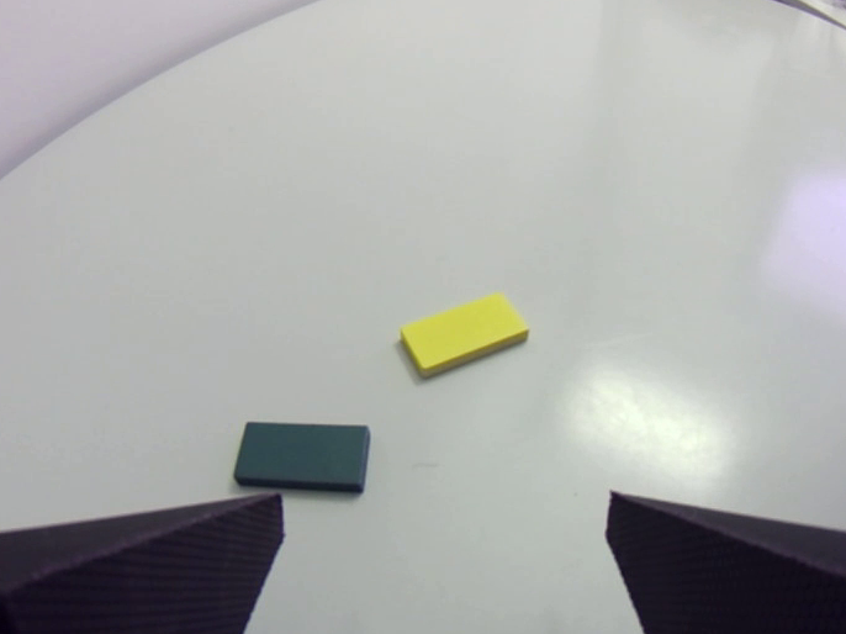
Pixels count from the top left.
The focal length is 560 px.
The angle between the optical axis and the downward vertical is 43°.
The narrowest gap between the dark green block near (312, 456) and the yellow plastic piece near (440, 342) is 0.03 m.
